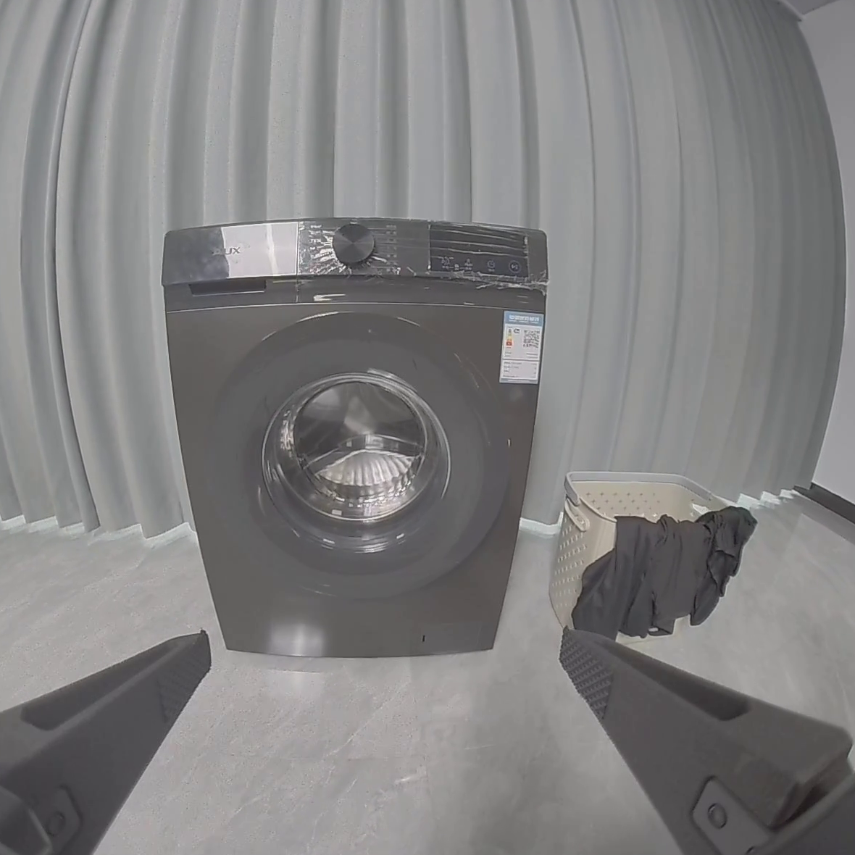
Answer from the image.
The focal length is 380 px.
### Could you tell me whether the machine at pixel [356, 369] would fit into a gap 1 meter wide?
yep

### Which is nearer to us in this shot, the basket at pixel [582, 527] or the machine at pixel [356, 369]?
machine

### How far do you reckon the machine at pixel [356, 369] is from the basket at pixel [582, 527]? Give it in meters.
0.580

